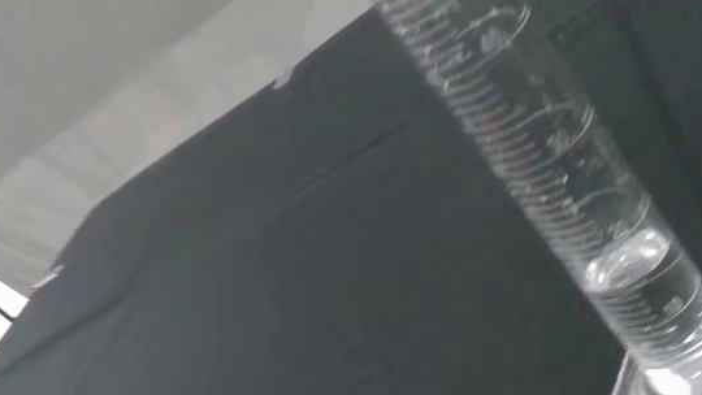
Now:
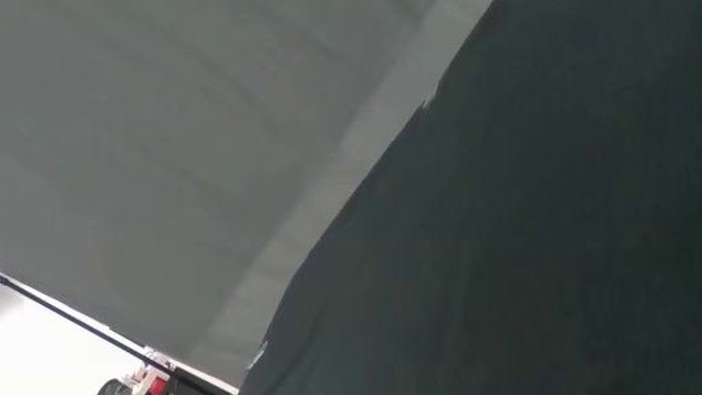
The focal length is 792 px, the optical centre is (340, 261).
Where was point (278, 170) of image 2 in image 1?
[88, 64]
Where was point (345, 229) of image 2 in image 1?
[170, 180]
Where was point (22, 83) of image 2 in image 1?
out of view
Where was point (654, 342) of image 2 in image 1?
out of view
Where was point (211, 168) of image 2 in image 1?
[13, 39]
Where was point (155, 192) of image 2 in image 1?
out of view
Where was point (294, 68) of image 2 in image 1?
out of view
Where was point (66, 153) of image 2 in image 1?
out of view
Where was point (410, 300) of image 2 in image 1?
[245, 303]
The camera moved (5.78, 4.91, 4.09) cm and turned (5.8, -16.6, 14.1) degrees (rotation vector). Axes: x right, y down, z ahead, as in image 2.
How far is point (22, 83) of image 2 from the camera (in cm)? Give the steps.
Same point in image 1: out of view, so can't triangulate
Depth ≈ 197.8 cm
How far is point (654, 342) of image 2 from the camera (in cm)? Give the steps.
Same point in image 1: out of view, so can't triangulate
Depth ≈ 20.5 cm
